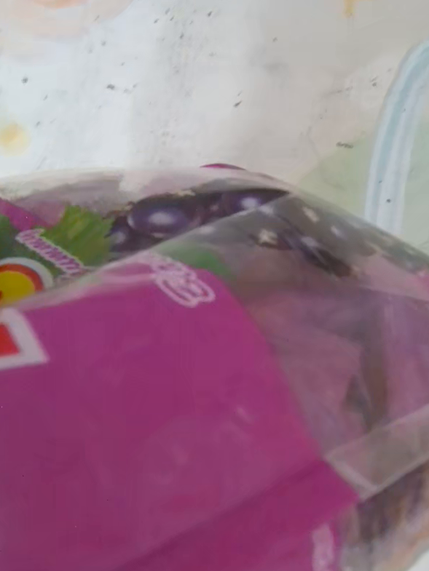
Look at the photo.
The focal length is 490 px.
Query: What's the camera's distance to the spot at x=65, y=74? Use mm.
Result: 245
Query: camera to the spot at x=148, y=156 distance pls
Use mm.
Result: 241
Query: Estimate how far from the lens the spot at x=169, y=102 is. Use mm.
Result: 247
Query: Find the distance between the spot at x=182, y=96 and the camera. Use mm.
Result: 248
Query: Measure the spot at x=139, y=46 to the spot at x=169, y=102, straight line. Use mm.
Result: 29
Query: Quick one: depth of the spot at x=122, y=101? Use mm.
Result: 245
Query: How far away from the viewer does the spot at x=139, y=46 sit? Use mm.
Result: 251
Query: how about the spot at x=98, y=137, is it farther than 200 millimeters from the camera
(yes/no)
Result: yes
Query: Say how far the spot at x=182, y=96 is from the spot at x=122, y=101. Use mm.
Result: 26
